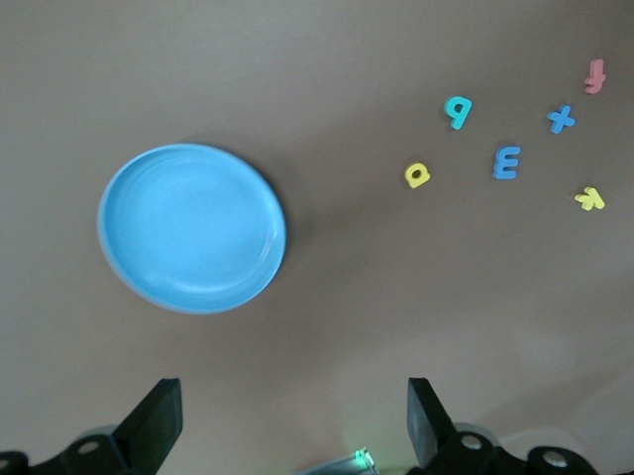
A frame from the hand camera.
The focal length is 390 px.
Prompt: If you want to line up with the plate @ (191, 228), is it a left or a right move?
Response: Left.

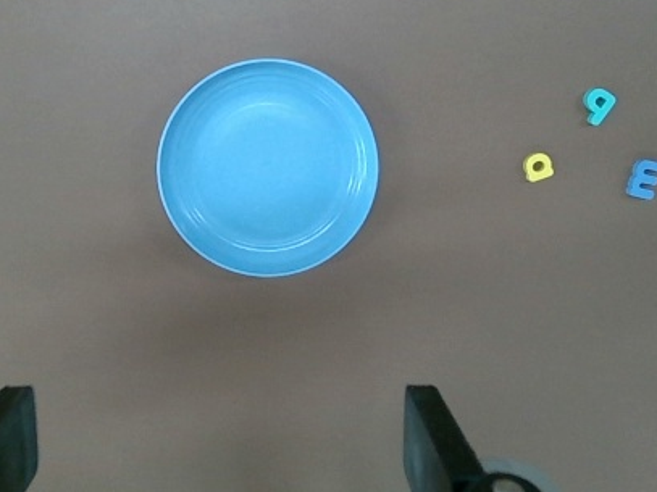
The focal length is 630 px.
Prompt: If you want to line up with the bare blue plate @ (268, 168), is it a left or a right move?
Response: Right.

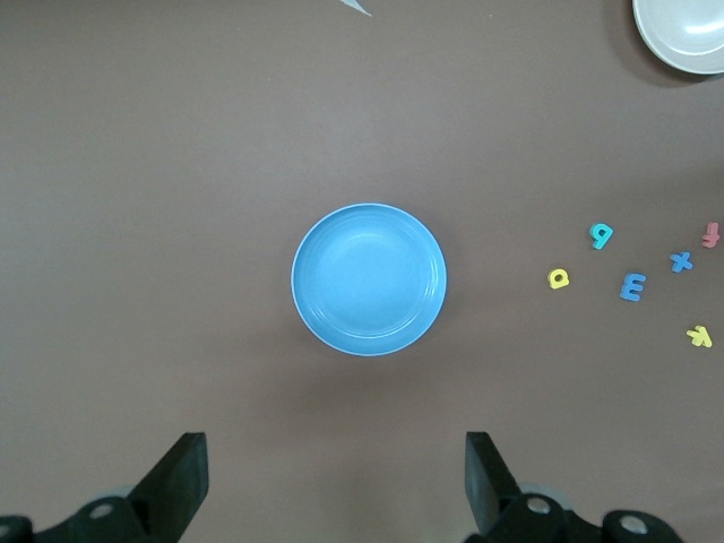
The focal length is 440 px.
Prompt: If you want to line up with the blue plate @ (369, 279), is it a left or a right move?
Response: Right.

